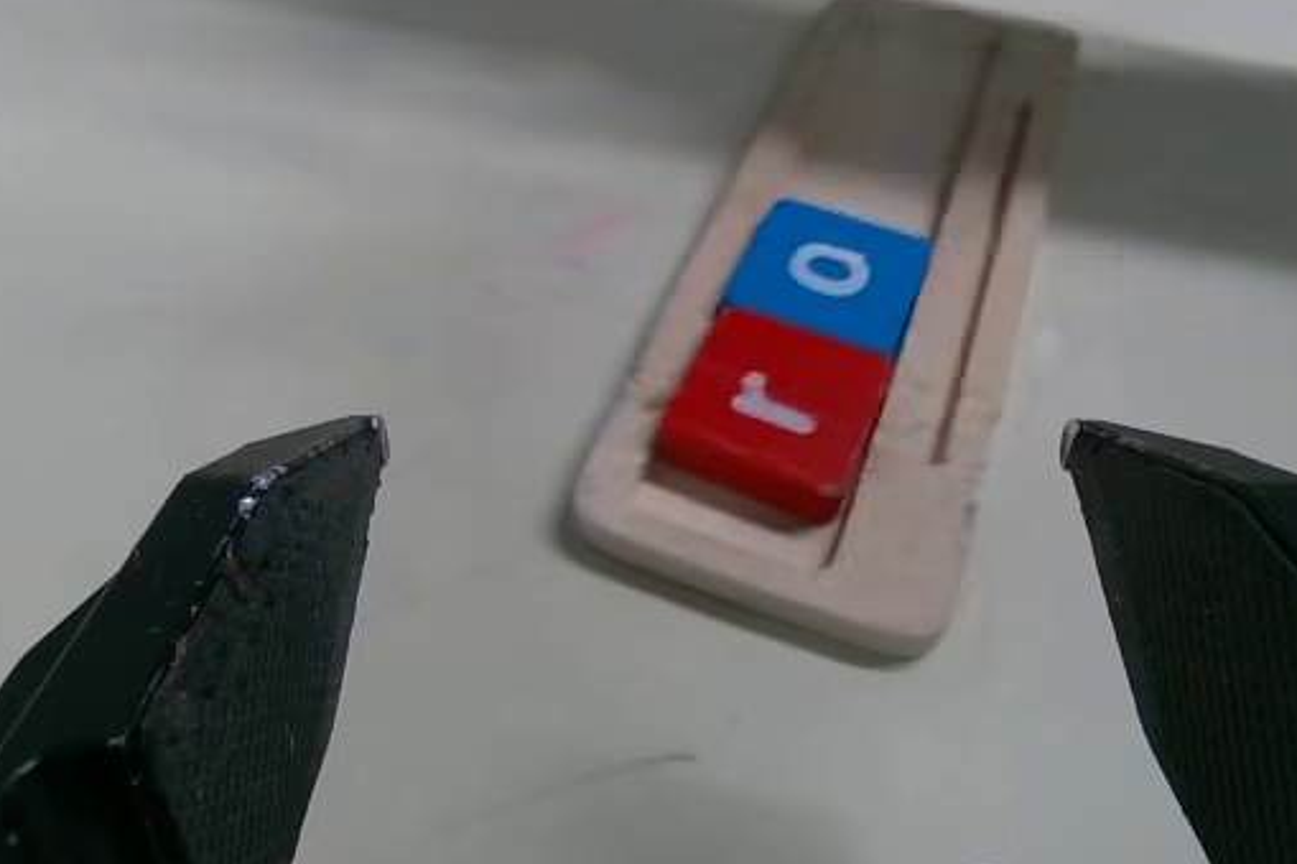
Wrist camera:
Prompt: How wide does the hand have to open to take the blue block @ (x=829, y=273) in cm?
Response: roughly 3.2 centimeters

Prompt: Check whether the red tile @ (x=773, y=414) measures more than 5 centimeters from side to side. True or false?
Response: false

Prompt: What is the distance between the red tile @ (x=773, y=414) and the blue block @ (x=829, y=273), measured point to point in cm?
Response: roughly 3.5 centimeters

